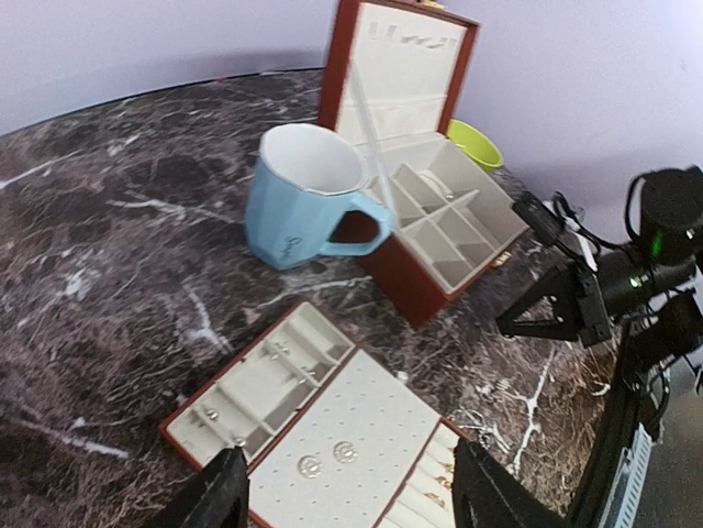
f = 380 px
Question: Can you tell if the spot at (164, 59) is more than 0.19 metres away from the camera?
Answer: yes

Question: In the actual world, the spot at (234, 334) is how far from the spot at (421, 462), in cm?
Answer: 17.5 centimetres

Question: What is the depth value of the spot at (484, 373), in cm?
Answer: 35.5 centimetres

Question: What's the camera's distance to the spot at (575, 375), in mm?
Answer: 403 millimetres

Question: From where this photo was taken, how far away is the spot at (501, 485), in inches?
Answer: 2.7 inches

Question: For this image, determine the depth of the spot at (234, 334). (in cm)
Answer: 28.6 centimetres

